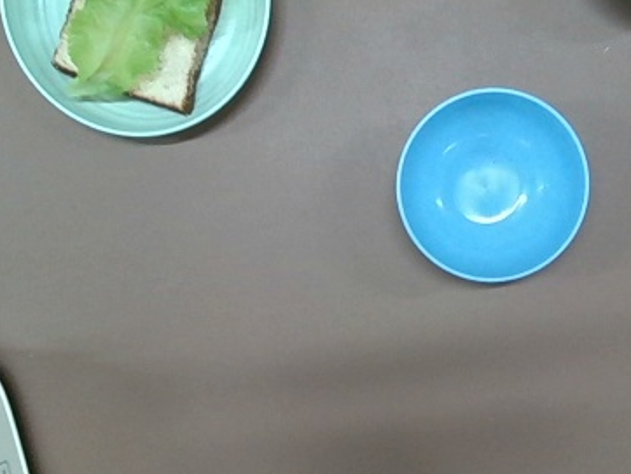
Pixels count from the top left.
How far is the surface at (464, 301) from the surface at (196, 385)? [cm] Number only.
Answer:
22.8
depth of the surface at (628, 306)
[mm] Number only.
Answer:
503
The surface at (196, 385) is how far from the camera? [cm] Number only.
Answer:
56.0
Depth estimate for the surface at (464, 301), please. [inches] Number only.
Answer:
20.6
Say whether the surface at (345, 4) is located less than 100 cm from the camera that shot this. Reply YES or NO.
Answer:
YES
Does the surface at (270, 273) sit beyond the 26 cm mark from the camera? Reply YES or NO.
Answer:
YES
